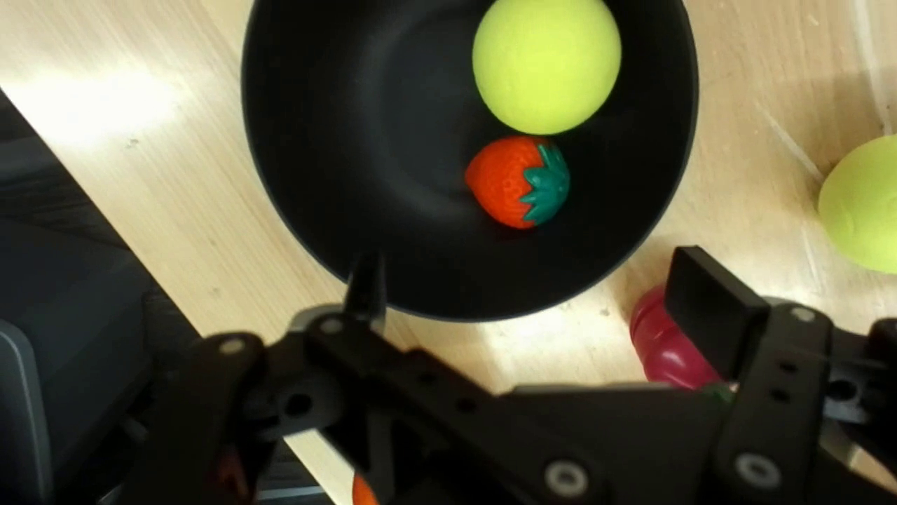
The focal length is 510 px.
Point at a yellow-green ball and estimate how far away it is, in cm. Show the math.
Location: (858, 197)
Opposite edges: (857, 148), (857, 263)
Span in the image = 263 - 148 = 115 px
Physical span ≈ 5.0 cm
Distance = focal length * physical span / span in the image = 510 * 5.0 / 115 = 22.2 cm
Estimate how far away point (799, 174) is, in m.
0.250
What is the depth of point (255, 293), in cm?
30.4
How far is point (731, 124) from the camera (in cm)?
24.8
